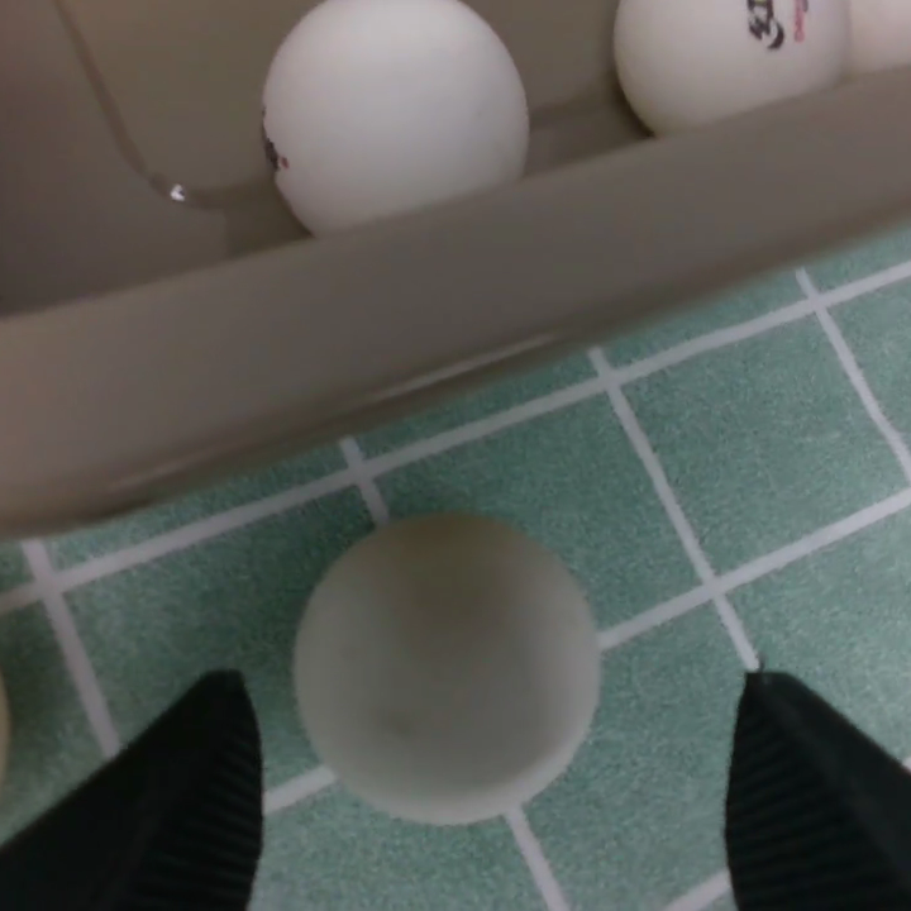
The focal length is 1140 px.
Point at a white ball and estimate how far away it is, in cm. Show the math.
Location: (396, 103)
Edges: (264, 132), (515, 67)
Size in pixels = √((515 − 264)² + (132 − 67)²) = 259 px
Actual size ≈ 3.7 cm
Depth = focal length × actual size ÷ size in pixels = 1140 × 3.7 ÷ 259 = 16.3 cm
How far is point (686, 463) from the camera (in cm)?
19.3
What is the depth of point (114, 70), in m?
0.18
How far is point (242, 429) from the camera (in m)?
0.08
